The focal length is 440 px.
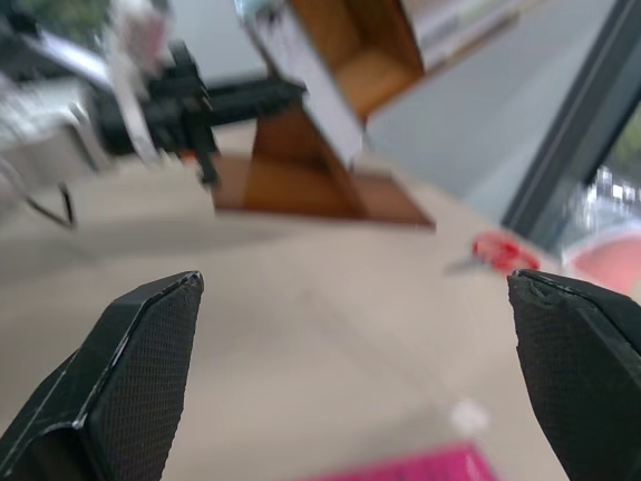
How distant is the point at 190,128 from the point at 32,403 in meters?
0.269

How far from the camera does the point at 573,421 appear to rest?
0.074 m

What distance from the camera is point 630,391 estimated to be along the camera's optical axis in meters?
0.062

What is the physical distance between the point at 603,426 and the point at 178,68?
31.8 cm

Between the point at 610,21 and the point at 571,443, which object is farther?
the point at 610,21

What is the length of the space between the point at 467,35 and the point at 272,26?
0.220m

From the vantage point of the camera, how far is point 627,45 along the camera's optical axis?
0.629 meters

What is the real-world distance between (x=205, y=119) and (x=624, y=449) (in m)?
0.297

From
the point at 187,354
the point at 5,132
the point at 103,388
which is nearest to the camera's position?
the point at 103,388

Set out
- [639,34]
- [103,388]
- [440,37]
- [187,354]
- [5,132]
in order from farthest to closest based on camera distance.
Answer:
1. [639,34]
2. [440,37]
3. [5,132]
4. [187,354]
5. [103,388]

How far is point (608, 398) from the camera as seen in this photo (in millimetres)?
66

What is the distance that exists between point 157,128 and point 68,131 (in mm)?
54

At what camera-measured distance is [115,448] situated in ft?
0.200

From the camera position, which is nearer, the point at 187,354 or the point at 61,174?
the point at 187,354

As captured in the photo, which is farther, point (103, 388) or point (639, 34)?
point (639, 34)

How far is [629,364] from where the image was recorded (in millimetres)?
64

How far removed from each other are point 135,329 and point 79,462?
20mm

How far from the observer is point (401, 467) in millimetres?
213

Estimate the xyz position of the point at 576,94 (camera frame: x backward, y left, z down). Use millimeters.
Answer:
(-645, -376, -215)

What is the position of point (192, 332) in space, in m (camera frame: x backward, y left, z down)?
(-0.096, 0.028, 0.020)

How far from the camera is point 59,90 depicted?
28.3cm

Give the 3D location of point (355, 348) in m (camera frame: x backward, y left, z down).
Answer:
(-0.327, -0.025, 0.080)

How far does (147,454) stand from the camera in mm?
70
